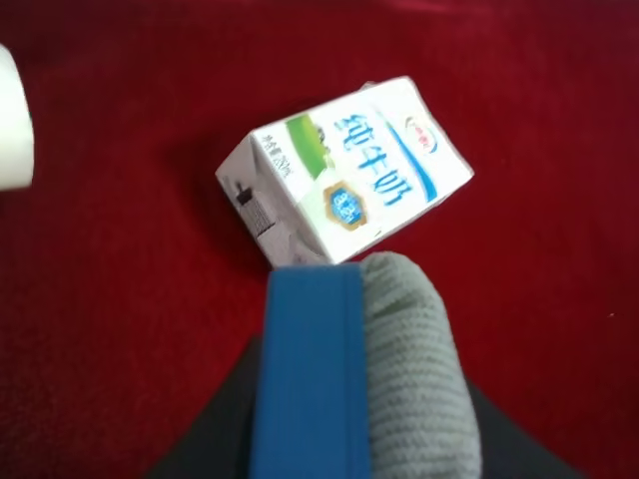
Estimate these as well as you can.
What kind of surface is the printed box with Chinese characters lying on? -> The printed box is lying on a dark red surface.
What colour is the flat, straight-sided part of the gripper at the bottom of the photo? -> Blue
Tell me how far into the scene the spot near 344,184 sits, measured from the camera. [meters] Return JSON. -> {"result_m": 0.26}
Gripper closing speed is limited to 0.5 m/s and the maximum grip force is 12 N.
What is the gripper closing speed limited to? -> The gripper closing speed is limited to 0.5 m/s.
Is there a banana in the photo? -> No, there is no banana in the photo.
